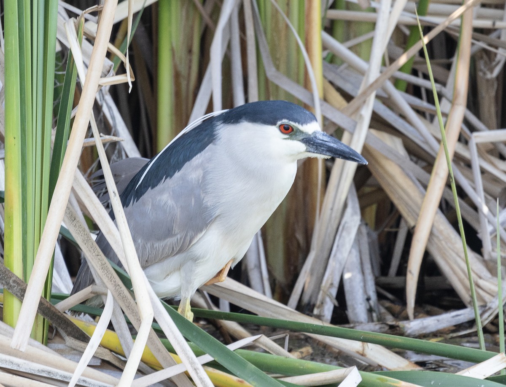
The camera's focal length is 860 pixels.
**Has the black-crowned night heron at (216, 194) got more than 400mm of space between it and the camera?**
Yes

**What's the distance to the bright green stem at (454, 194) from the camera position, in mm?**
948mm, roughly.

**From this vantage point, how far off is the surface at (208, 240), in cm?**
Roughly 107.0cm.

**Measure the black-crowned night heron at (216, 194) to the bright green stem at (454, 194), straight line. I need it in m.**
Close to 0.285m.

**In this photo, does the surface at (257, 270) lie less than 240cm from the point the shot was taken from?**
Yes

